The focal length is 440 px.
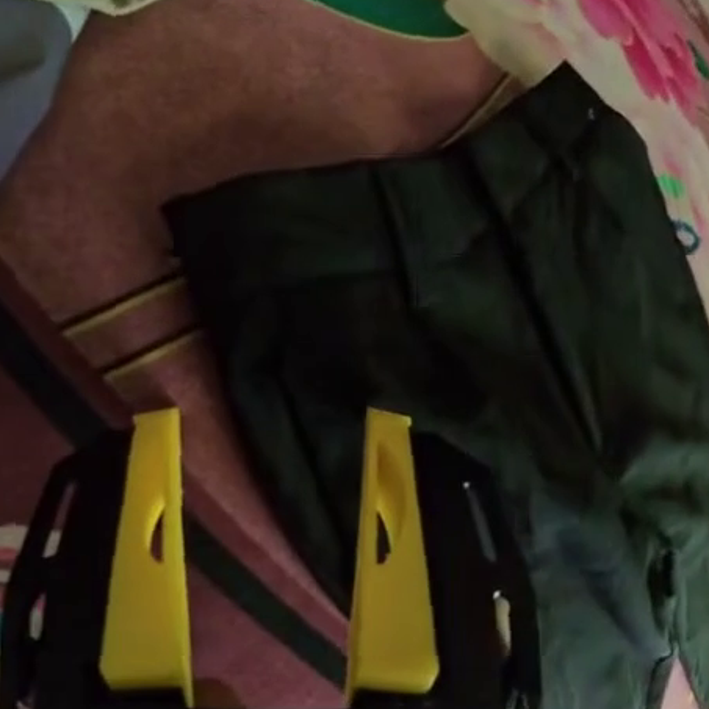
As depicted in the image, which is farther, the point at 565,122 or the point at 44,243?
the point at 565,122

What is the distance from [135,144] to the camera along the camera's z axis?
18.1 cm

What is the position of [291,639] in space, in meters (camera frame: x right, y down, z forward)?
(-0.028, 0.147, 0.197)

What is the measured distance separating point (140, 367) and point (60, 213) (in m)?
0.08

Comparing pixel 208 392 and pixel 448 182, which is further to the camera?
pixel 448 182

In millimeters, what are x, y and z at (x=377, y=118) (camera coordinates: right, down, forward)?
(18, -142, 251)

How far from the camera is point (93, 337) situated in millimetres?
167

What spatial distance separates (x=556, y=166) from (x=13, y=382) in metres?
0.36

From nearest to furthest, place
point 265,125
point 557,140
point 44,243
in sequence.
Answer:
1. point 44,243
2. point 265,125
3. point 557,140

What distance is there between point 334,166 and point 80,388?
6.58 inches

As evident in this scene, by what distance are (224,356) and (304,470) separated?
0.06m

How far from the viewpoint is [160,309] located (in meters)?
0.18

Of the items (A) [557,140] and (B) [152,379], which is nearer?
(B) [152,379]

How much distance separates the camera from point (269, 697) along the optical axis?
187 millimetres

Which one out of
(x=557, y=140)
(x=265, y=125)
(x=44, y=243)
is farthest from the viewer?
(x=557, y=140)

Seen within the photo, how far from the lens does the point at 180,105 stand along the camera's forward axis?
19.4 cm

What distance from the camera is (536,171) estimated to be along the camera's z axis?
0.942 ft

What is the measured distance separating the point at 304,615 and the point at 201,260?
7.24 inches

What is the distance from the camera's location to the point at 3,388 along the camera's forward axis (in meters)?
0.15

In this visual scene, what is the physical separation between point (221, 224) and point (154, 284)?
0.135 ft

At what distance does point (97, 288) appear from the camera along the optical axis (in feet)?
0.56

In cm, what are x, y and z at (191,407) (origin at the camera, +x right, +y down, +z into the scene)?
(-7.2, 2.3, 18.4)

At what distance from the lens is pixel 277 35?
225 millimetres
